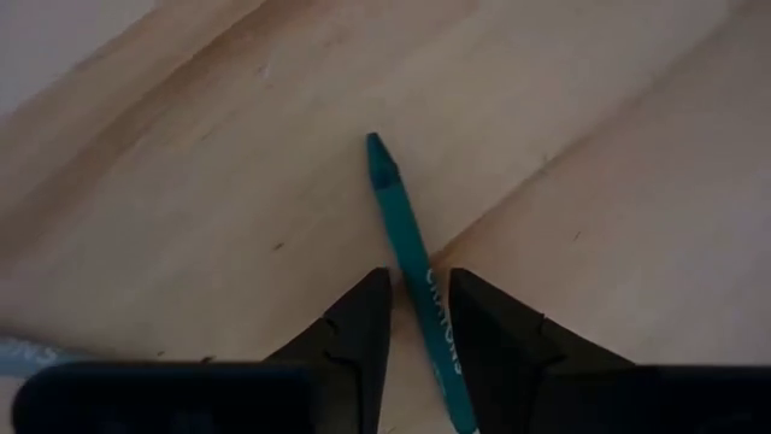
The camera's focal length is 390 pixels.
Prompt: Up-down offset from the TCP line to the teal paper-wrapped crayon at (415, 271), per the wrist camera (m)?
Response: Up by 0.006 m.

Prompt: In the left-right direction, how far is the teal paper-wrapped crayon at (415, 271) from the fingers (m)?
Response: Left by 0.003 m.

